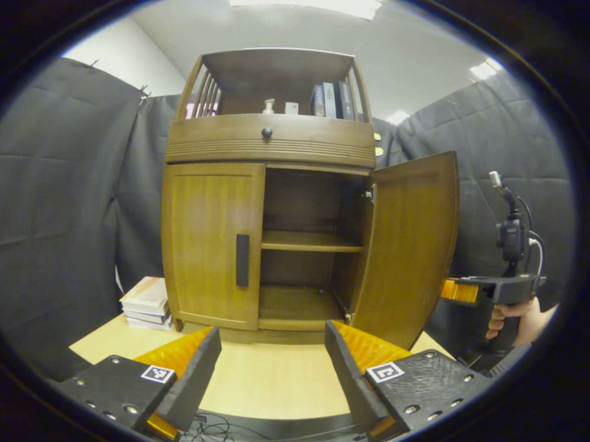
1. Which object, point [110, 282] or the dark vertical handle at [242, 259], has more distance to the camera? Reply in plain English.
Point [110, 282], by depth.
2. please estimate depth for the wooden shoe cabinet at [272, 144]
Reply in plain English.
Its depth is about 0.420 m.
3. Range to point [258, 161]? Reply in plain English.
Maybe 0.422 m.
